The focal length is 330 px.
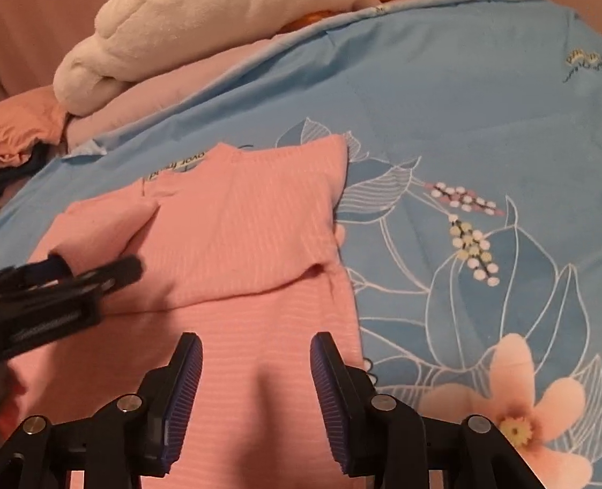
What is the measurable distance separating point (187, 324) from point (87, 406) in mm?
103

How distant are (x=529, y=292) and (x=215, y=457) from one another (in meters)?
0.200

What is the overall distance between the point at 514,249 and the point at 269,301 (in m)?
0.164

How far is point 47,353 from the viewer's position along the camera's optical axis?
223 mm

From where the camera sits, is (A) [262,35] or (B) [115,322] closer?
(B) [115,322]

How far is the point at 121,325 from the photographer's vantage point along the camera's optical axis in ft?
0.751

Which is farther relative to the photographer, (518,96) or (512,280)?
(518,96)

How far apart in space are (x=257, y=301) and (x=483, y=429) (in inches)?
6.40

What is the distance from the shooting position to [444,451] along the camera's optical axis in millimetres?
67

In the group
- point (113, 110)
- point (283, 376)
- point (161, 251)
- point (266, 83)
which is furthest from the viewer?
point (113, 110)

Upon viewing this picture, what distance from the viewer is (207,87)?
40.8 centimetres

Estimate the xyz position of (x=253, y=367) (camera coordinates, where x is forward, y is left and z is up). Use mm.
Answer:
(178, 26, -70)

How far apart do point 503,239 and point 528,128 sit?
6.07 inches

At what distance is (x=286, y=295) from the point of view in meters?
0.204

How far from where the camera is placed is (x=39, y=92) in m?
0.510

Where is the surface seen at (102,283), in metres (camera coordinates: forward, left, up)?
(0.146, 0.100, -0.019)

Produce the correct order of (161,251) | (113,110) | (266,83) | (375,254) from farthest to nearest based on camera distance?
(113,110), (266,83), (161,251), (375,254)

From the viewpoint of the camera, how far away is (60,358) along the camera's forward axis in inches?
8.57

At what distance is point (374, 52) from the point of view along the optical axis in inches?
14.87

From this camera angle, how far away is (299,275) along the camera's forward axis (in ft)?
0.691

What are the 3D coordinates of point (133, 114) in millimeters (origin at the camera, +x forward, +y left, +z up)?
(457, 264, 216)

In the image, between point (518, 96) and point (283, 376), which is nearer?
point (283, 376)

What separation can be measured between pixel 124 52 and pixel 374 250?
1.639ft
